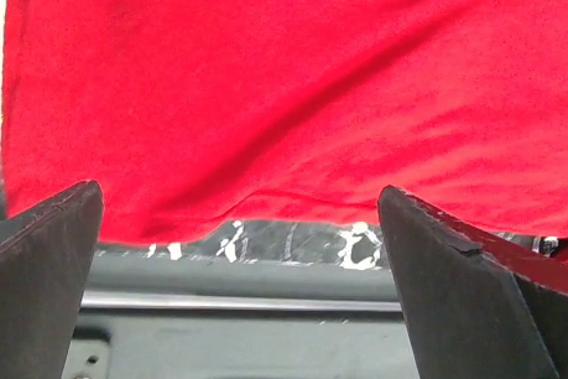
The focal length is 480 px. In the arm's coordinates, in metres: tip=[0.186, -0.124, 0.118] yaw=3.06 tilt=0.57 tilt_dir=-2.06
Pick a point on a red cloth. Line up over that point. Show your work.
Red cloth: pixel (271, 26)
Going straight down, the gripper lands at: (191, 105)
Error right in the image ≈ 0.041 m
Error up in the image ≈ 0.038 m
Image right, in the arm's axes = (cos(yaw), sin(yaw)) = (cos(3.06), sin(3.06)) = (-0.997, 0.082)
Image up, in the arm's axes = (-sin(yaw), cos(yaw)) = (-0.082, -0.997)
Move = error right * image right + error up * image up = 0.041 * (-0.997, 0.082) + 0.038 * (-0.082, -0.997) = (-0.044, -0.035) m
New position = tip + move = (0.186, -0.124) + (-0.044, -0.035) = (0.142, -0.159) m
Length of the move = sqrt((-0.044)^2 + (-0.035)^2) = 0.056 m
Lined up before moving (within 0.02 m)? 0.056 >= 0.02, so no
